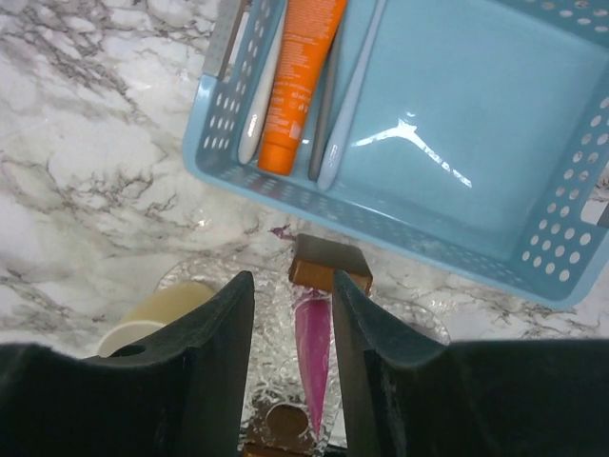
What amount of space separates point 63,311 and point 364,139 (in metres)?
0.332

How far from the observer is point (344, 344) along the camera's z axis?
3.86 inches

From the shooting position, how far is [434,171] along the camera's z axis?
32.2 centimetres

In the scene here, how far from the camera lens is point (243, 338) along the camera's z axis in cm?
12.2

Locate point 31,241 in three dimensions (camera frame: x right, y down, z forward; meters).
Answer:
(-0.259, 0.010, 0.347)

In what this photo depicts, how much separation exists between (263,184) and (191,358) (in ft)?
0.722

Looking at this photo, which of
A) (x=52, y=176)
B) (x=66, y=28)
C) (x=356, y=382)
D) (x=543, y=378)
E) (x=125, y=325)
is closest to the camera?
(x=543, y=378)

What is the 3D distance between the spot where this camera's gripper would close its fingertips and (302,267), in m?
0.115

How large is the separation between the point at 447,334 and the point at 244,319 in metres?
0.293

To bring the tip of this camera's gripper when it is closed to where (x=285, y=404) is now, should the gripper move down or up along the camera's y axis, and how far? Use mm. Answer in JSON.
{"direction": "down", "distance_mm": 138}

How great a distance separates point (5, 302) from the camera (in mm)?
361

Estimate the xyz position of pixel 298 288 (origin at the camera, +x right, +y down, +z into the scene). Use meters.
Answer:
(-0.007, 0.043, 0.279)

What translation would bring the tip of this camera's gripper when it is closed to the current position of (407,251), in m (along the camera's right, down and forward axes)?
(0.074, -0.005, 0.106)

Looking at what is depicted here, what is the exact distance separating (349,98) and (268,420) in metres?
0.283

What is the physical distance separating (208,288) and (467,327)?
0.249m

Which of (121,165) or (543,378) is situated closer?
(543,378)

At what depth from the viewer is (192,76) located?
0.311 meters

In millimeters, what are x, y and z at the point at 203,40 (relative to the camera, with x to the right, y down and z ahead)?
(-86, -157, 304)

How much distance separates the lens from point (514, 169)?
1.048 feet

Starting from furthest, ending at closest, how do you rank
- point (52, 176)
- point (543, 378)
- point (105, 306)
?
point (105, 306)
point (52, 176)
point (543, 378)

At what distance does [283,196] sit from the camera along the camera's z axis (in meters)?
0.269

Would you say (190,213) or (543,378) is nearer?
(543,378)

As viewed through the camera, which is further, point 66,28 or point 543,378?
point 66,28

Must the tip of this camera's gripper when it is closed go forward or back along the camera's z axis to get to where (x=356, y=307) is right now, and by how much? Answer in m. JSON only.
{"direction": "back", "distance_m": 0.048}

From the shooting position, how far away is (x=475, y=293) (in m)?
0.350

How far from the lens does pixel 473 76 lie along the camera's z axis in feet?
0.996

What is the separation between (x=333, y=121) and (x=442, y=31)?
11.2 cm
